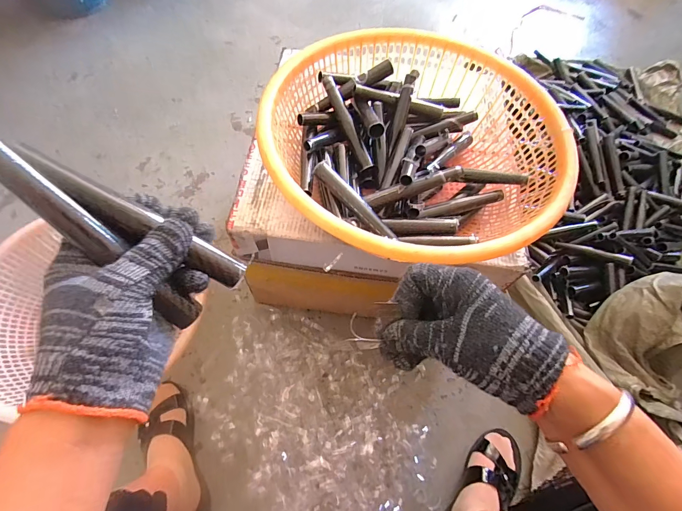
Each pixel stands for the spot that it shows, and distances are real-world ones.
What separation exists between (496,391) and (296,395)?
46.5cm

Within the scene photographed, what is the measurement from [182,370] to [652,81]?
1598 mm

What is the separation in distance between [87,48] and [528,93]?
1.283m

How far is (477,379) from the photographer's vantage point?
22.7 cm

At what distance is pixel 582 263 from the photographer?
0.776m

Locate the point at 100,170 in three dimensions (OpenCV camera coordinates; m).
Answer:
(-0.614, -0.216, 0.874)

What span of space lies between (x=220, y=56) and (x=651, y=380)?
1404 mm

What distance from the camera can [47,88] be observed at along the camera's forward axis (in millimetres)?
979

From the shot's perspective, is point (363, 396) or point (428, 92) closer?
point (428, 92)

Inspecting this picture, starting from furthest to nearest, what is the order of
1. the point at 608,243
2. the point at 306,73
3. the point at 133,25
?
the point at 133,25
the point at 608,243
the point at 306,73

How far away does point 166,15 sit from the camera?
1183 mm

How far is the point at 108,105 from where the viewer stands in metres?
0.976

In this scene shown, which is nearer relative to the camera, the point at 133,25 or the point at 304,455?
the point at 304,455

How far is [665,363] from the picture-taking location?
0.677 metres

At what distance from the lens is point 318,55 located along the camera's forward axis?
508 millimetres

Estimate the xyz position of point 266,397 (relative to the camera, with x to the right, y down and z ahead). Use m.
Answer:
(-0.136, 0.259, 0.623)

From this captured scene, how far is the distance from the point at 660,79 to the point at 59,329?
5.248 ft

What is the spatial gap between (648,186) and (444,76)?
2.331 feet

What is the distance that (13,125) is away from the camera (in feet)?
2.969

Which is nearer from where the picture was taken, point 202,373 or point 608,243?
point 202,373

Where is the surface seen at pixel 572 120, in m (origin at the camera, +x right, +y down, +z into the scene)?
(0.627, -0.366, 0.925)

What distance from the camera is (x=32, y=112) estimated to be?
932 millimetres

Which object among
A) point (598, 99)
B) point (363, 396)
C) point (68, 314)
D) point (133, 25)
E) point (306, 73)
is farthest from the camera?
point (133, 25)
